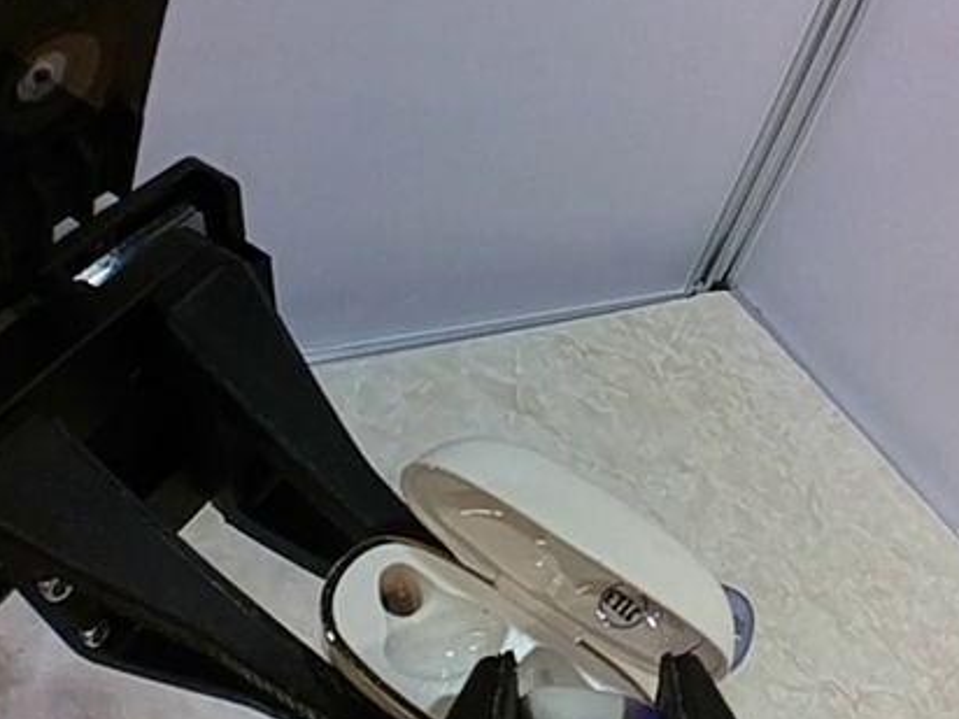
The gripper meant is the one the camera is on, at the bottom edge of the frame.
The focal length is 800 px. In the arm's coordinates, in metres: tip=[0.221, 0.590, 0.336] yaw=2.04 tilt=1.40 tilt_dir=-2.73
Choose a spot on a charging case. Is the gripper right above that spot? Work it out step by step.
Charging case: at (590, 585)
Going straight down, the gripper lands at: (580, 695)
Error right in the picture ≈ 0.000 m
Error up in the picture ≈ 0.015 m
Picture right, in the arm's axes = (cos(yaw), sin(yaw)) = (cos(2.04), sin(2.04)) = (-0.452, 0.892)
Picture up, in the arm's axes = (-sin(yaw), cos(yaw)) = (-0.892, -0.452)
Move = error right × picture right + error up × picture up = 0.000 × (-0.452, 0.892) + 0.015 × (-0.892, -0.452) = (-0.013, -0.007) m
Goal = tip + move = (0.221, 0.590) + (-0.013, -0.007) = (0.208, 0.583) m
Distance to move = √((-0.013)² + (-0.007)²) = 0.015 m
Lined up (within 0.02 m)? 0.015 < 0.02, so yes
